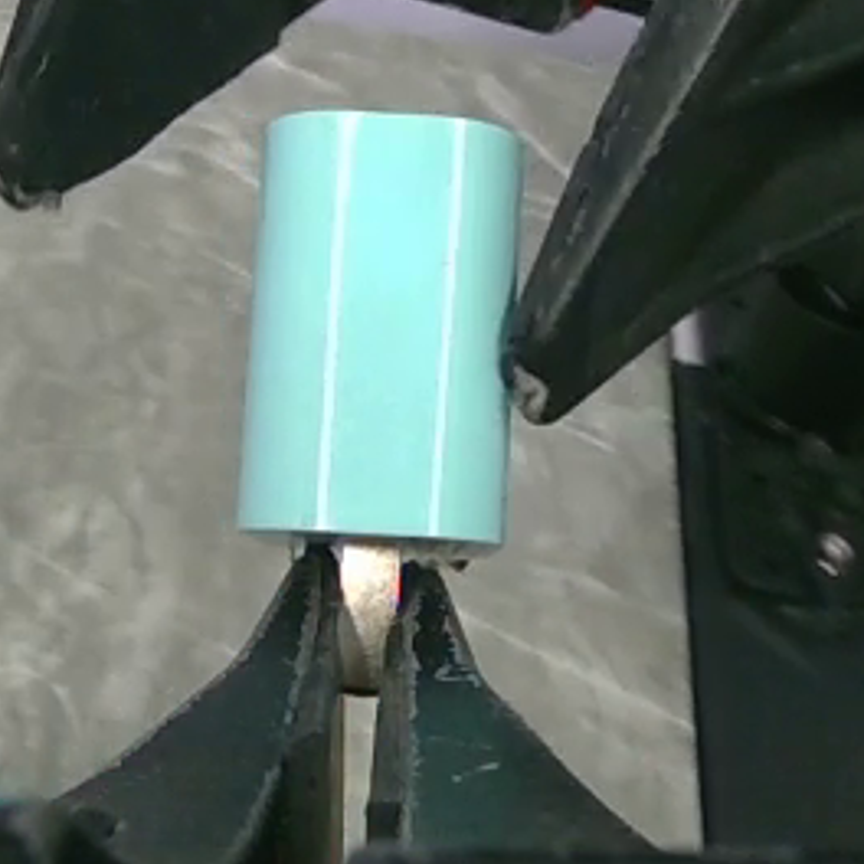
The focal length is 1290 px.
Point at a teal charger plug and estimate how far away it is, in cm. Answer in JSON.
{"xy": [378, 325], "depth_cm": 12.1}
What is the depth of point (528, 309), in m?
0.124
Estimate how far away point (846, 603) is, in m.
0.430
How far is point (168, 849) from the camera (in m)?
0.070
